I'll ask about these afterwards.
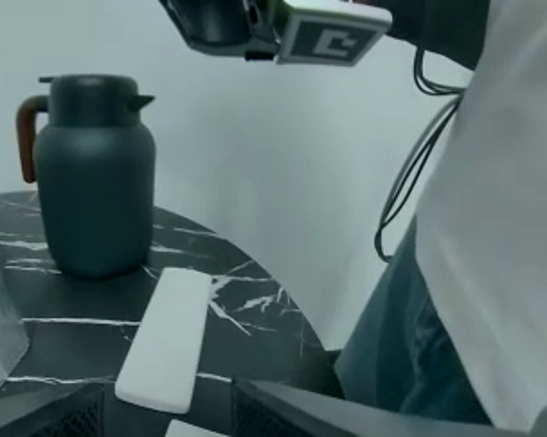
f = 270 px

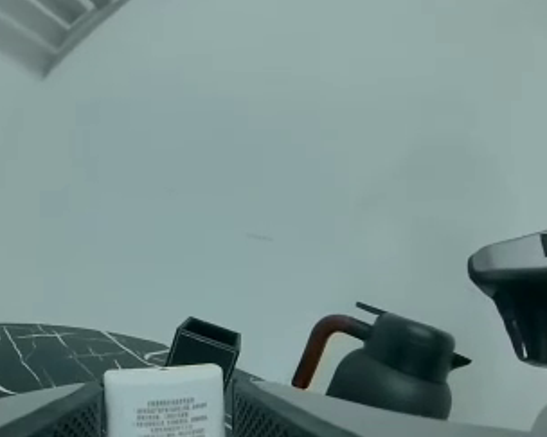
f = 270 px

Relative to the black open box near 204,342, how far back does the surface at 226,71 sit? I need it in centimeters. Just about 43.9 cm.
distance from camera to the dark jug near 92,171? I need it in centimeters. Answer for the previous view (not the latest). 20.9 cm, roughly.
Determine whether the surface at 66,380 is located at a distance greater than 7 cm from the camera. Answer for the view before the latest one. Yes.
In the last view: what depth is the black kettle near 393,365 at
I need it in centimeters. Roughly 25.4 cm from the viewpoint.
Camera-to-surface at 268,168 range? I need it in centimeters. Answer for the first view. Looks like 62.3 cm.
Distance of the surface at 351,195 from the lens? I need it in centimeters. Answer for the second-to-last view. Approximately 73.3 cm.
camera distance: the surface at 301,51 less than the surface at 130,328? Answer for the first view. Yes.
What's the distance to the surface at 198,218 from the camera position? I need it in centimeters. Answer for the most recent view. Somewhere near 65.6 cm.
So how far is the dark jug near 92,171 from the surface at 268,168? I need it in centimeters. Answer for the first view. Just about 44.5 cm.
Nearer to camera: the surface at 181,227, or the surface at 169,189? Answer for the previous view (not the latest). The surface at 181,227 is closest.
